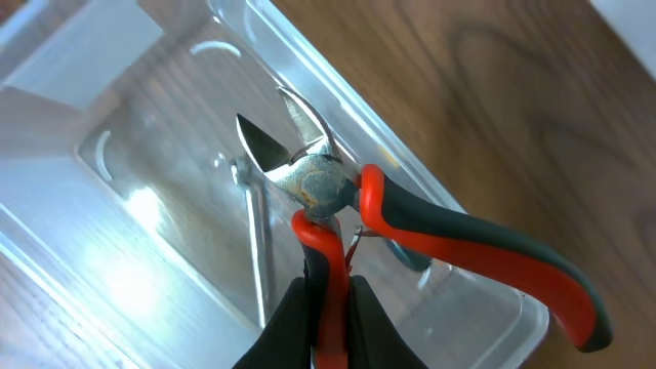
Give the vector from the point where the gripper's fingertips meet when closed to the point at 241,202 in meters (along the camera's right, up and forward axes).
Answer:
(-0.068, 0.019, 0.177)

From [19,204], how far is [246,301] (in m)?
0.19

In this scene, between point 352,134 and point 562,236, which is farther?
point 562,236

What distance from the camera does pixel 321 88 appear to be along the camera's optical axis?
0.27 metres

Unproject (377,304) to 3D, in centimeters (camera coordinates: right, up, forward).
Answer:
(1.2, -2.8, 7.7)

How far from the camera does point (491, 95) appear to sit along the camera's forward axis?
0.28 m

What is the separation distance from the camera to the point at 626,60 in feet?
0.95

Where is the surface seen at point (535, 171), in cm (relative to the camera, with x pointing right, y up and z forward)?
(18.5, 1.0, 29.0)

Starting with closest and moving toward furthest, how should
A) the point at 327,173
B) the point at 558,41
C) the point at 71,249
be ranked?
the point at 327,173 < the point at 71,249 < the point at 558,41

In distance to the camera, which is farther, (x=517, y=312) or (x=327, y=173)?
(x=517, y=312)

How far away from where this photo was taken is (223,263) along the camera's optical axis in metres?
0.27

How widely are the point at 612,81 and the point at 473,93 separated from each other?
12.9 centimetres

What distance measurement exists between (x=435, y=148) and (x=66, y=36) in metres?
0.27

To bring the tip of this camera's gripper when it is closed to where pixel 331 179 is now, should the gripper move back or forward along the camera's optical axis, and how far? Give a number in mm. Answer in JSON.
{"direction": "back", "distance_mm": 18}

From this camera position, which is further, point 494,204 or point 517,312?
point 494,204

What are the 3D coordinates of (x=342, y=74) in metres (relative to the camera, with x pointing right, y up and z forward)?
(0.015, 0.090, 0.274)

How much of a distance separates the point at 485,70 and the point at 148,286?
33.4 centimetres

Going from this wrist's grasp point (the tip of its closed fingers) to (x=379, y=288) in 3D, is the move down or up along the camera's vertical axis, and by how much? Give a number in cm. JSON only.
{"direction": "down", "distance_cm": 5.5}

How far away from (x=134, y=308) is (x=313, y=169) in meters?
0.27

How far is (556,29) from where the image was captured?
28.5 centimetres

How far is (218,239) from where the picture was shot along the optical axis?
10.69 inches

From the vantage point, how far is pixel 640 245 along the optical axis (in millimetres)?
302

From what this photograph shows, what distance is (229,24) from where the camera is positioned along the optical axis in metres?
0.26

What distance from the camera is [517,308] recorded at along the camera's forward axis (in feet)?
0.69

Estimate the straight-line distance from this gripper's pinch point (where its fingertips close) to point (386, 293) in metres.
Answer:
0.21

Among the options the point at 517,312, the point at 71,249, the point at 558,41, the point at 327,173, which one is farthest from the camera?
the point at 558,41

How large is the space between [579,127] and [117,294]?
0.42 m
